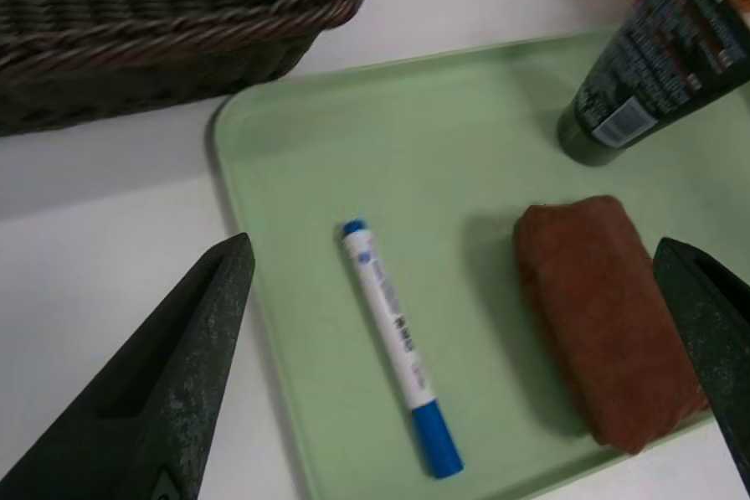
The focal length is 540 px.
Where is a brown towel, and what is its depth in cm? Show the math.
Position in the image: (584, 264)
Opposite edges: (552, 206), (662, 435)
Apparent size = √((662 - 552)² + (435 - 206)²) = 254 px
Physical size ≈ 12.8 cm
Depth = focal length · physical size / apparent size = 540 · 12.8 / 254 = 27.2 cm
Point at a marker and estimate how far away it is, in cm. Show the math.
Position in the image: (435, 442)
Opposite edges: (350, 222), (450, 476)
Apparent size = √((450 - 350)² + (476 - 222)²) = 273 px
Physical size ≈ 14.4 cm
Depth = focal length · physical size / apparent size = 540 · 14.4 / 273 = 28.5 cm
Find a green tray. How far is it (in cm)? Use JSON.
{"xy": [409, 145], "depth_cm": 33.9}
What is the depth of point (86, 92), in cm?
26.4
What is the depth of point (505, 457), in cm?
29.3
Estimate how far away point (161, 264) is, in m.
0.292
